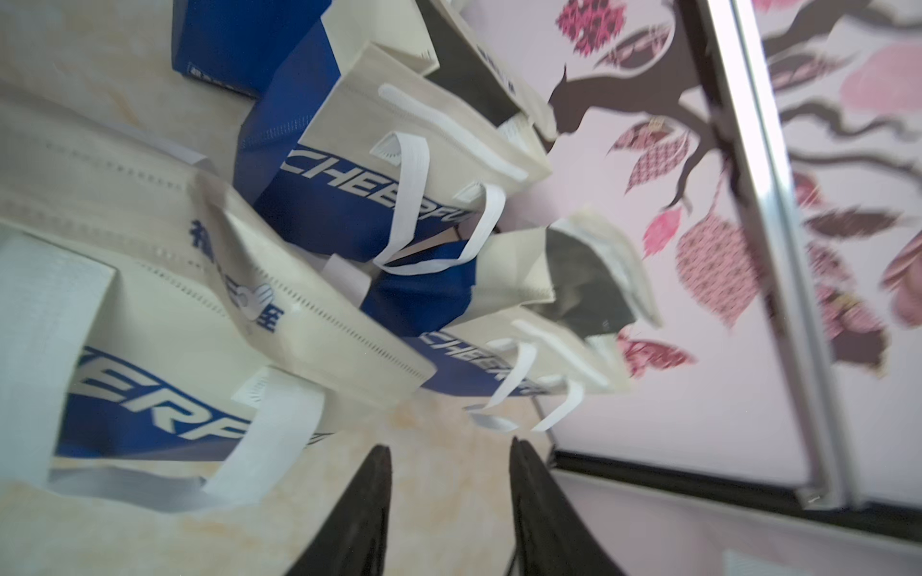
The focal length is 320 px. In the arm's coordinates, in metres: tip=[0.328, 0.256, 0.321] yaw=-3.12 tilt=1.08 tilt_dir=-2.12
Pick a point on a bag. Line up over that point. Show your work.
Bag: pixel (150, 349)
Where the gripper would land: (213, 427)
Error right in the picture ≈ -0.069 m
Error up in the picture ≈ 0.032 m
Picture right, in the arm's axes = (cos(yaw), sin(yaw)) = (cos(-3.12), sin(-3.12)) = (-1.000, -0.022)
Picture up, in the arm's axes = (-sin(yaw), cos(yaw)) = (0.022, -1.000)
Move = error right · picture right + error up · picture up = -0.069 · (-1.000, -0.022) + 0.032 · (0.022, -1.000) = (0.070, -0.030) m
Goal = tip + move = (0.328, 0.256) + (0.070, -0.030) = (0.398, 0.226) m
Distance to move = √(0.070² + (-0.030)²) = 0.076 m
Already lined up (within 0.02 m)? 0.076 ≥ 0.02, so no
